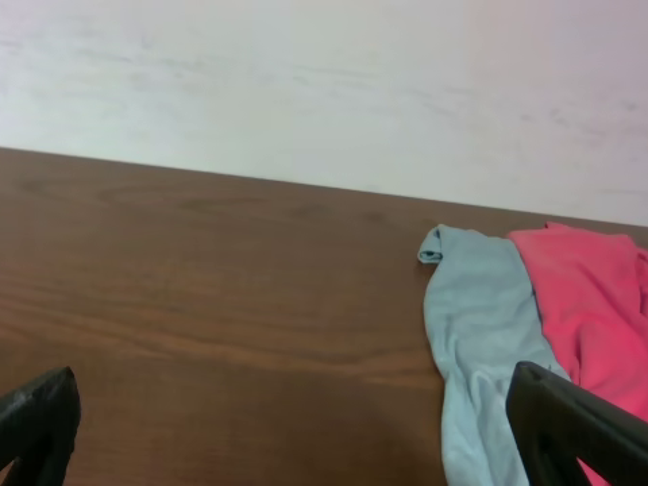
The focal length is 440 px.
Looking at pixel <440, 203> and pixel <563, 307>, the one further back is pixel <440, 203>.
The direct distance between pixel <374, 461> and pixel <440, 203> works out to 41.6 cm.
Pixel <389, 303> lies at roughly 40.8 cm from the camera.
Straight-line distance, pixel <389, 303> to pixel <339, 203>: 20.1 cm.
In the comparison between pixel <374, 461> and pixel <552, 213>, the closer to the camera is pixel <374, 461>.
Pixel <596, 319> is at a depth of 38.3 cm.
